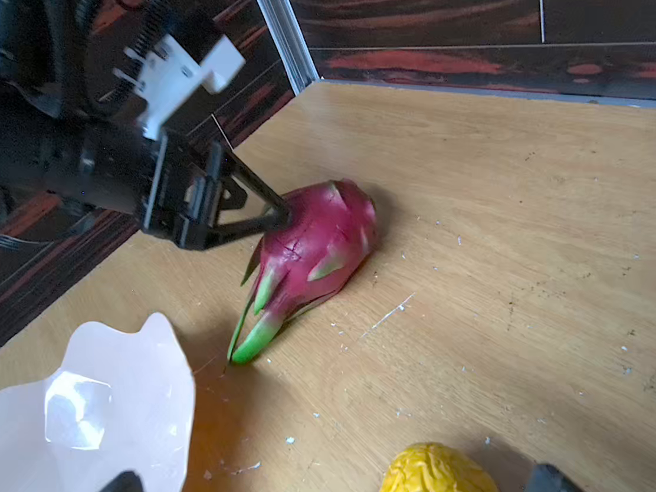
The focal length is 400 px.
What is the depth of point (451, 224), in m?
0.372
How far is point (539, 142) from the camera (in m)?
0.397
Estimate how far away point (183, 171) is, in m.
0.267
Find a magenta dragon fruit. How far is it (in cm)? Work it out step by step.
Pixel: (306, 258)
Endpoints: (229, 349), (357, 185)
Apparent span = √((357 − 229)² + (349 − 185)²) = 208 px
Real span ≈ 17.7 cm
Distance = focal length × real span ÷ apparent span = 400 × 17.7 ÷ 208 = 34.0 cm
